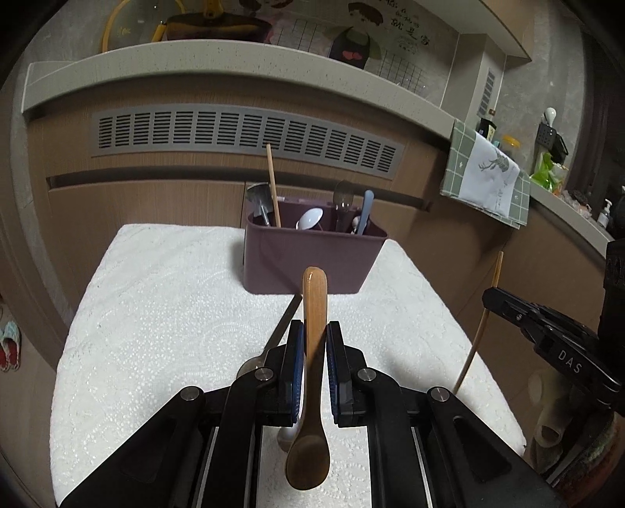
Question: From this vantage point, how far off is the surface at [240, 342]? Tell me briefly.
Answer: Around 25.0 centimetres.

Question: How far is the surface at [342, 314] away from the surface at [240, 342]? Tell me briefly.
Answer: Approximately 14.5 centimetres.

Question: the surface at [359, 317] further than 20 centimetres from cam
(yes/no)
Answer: yes

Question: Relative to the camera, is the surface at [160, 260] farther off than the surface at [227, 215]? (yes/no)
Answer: no

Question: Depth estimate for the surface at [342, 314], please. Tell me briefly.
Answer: Roughly 32.6 centimetres.

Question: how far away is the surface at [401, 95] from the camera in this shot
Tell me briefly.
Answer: Approximately 32.9 centimetres.

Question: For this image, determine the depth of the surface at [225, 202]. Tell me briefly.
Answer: Roughly 40.0 centimetres from the viewpoint.

